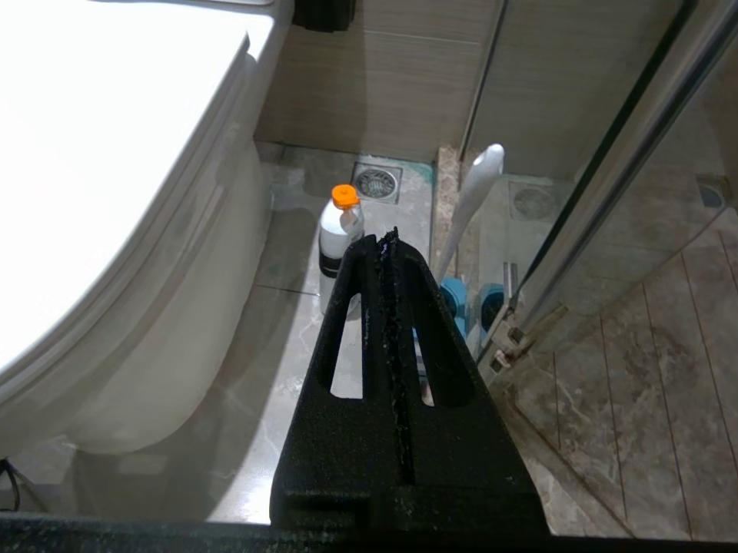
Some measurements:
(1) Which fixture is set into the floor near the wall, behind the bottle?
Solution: A floor drain is set into the floor behind the bottle.
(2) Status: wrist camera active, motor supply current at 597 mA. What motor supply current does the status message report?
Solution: 597 mA
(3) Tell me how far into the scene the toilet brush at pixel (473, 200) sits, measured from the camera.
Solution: Depth: 0.443 meters.
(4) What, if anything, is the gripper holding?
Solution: The gripper is not holding anything.
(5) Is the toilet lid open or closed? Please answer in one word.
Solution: Closed
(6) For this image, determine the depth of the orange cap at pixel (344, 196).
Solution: Close to 0.628 meters.
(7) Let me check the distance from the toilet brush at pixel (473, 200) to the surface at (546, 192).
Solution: I'd say 0.062 meters.
